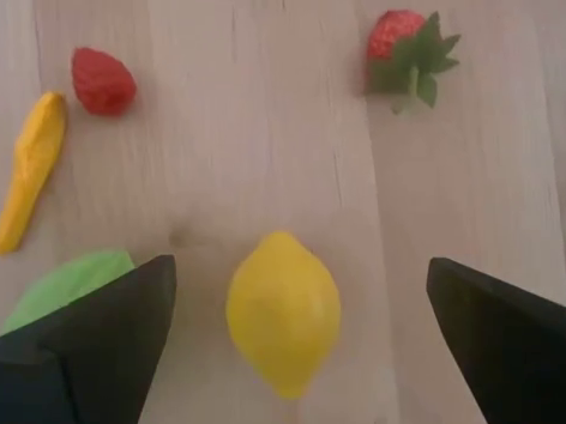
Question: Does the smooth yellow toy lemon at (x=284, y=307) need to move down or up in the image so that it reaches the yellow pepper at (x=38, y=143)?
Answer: up

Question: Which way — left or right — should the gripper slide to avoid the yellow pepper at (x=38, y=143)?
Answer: right

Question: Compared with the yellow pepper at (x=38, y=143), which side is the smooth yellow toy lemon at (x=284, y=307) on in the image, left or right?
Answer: right

